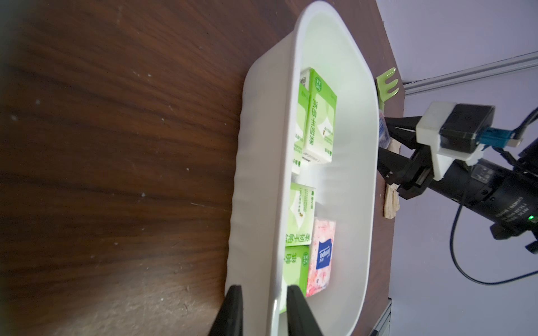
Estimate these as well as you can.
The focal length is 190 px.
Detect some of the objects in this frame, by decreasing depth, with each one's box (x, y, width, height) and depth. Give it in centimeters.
1. green plastic fork: [376, 67, 23, 44], 43.8 cm
2. pink tissue pack: [306, 218, 30, 79], 20.1 cm
3. green tissue pack: [300, 68, 37, 95], 18.7 cm
4. green tissue pack: [285, 183, 31, 64], 17.1 cm
5. green tissue pack: [292, 84, 18, 90], 17.0 cm
6. green tissue pack: [280, 245, 30, 68], 16.6 cm
7. white plastic bin: [225, 1, 154, 335], 12.9 cm

